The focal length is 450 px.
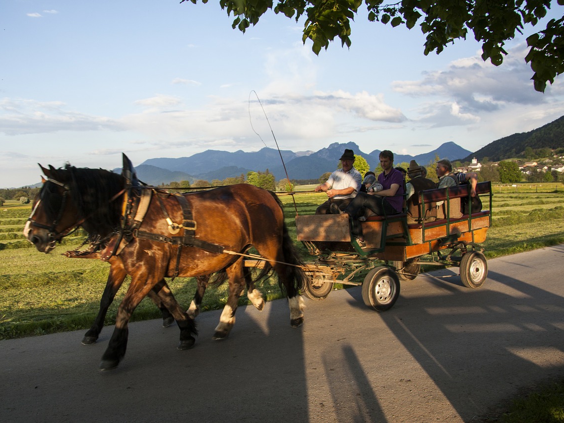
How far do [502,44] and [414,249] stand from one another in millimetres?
3902

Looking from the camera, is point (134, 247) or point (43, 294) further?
point (43, 294)

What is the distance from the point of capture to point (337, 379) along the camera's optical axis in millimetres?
4235

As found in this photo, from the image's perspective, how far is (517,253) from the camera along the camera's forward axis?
11.7 metres

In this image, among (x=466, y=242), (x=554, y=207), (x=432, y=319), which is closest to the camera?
(x=432, y=319)

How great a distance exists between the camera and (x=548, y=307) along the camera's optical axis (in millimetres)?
6495

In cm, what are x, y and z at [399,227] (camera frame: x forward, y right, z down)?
(708, 183, 25)

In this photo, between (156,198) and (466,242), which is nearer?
(156,198)

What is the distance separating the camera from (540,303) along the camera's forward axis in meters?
6.73

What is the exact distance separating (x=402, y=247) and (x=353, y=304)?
119cm

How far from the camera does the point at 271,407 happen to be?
12.1 ft

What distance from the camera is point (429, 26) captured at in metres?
4.39

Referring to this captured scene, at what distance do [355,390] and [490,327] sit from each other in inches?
104

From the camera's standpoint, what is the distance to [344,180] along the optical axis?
716 centimetres

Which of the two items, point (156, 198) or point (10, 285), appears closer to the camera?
point (156, 198)

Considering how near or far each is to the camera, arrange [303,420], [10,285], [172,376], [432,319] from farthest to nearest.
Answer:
1. [10,285]
2. [432,319]
3. [172,376]
4. [303,420]

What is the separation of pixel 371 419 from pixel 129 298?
2721 mm

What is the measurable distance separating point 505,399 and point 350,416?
1331 mm

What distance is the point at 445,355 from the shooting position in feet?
15.6

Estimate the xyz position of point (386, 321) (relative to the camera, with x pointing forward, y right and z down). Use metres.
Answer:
(6.14, 1.42, 1.49)

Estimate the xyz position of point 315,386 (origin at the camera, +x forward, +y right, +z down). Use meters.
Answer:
(4.08, 0.30, 1.58)

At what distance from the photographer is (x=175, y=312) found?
538 centimetres

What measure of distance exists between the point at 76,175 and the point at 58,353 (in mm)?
2035
